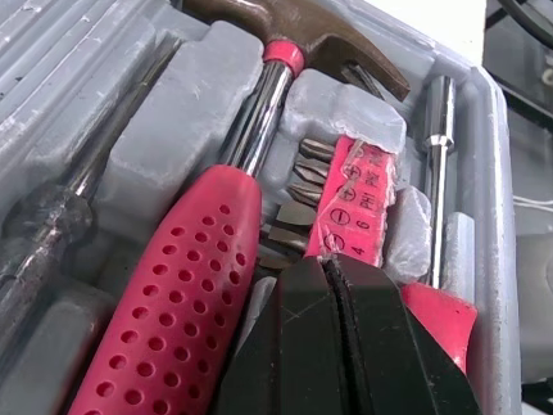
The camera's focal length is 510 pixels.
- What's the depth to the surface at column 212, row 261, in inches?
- 4.0 in
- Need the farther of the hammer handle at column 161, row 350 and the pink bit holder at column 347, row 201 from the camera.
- the pink bit holder
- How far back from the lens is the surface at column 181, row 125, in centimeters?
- 11.5 cm
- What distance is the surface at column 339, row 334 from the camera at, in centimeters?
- 7.0 cm
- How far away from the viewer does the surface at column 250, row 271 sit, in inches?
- 4.2 in
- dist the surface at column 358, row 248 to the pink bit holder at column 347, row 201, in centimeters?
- 1.3 cm
